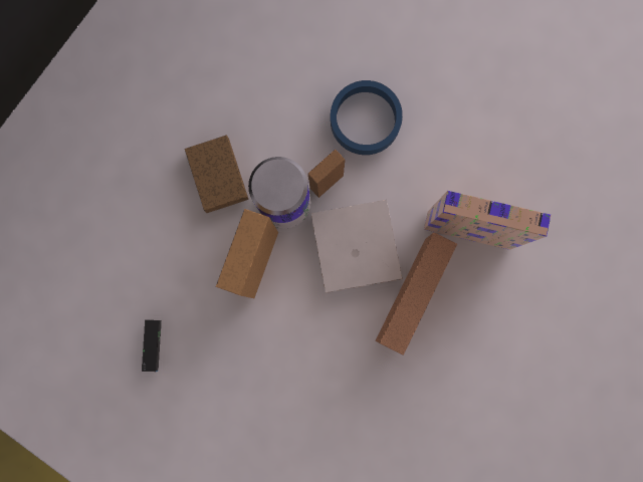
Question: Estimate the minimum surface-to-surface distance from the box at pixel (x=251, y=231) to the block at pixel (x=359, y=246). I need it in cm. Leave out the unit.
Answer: 4

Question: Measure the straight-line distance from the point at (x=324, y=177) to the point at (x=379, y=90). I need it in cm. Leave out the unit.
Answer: 16

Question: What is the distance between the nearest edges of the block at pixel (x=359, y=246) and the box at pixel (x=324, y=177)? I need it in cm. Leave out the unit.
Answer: 2

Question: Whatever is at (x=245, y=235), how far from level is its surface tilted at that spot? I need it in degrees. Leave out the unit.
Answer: 0

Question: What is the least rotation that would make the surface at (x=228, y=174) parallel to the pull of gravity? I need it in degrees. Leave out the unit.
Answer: 90

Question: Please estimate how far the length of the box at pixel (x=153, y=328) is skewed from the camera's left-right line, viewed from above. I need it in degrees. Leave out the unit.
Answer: 88

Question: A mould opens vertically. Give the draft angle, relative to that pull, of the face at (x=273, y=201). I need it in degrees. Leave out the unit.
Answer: 90

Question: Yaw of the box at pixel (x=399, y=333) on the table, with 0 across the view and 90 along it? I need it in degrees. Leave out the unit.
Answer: 63

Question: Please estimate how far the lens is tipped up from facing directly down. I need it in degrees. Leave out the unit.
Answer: 6

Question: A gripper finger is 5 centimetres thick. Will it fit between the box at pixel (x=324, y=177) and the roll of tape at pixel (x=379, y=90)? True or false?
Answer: false

